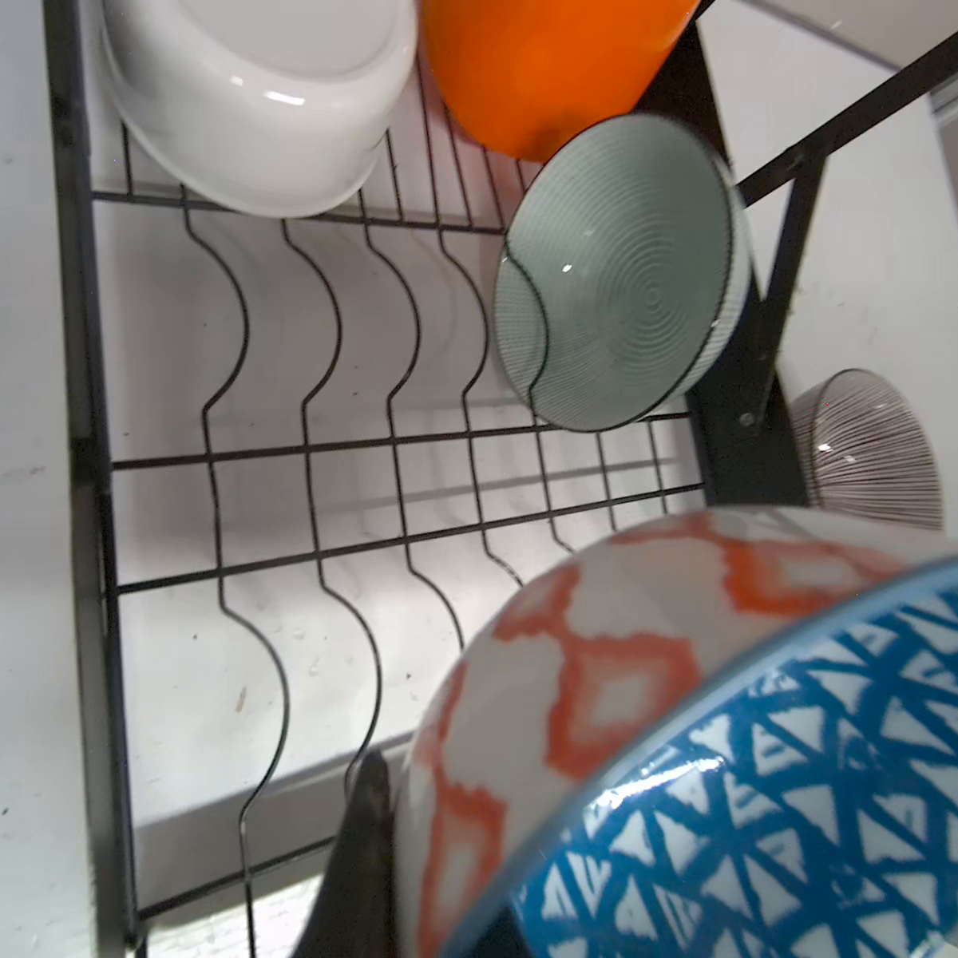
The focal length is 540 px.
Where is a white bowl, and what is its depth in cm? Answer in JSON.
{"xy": [256, 91], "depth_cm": 16.2}
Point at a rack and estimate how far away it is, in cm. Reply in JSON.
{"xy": [272, 500], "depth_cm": 20.9}
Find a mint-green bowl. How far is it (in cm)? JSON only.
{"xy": [623, 271], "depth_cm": 22.2}
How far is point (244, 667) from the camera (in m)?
0.20
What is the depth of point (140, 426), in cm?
20.0
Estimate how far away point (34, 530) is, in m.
0.18
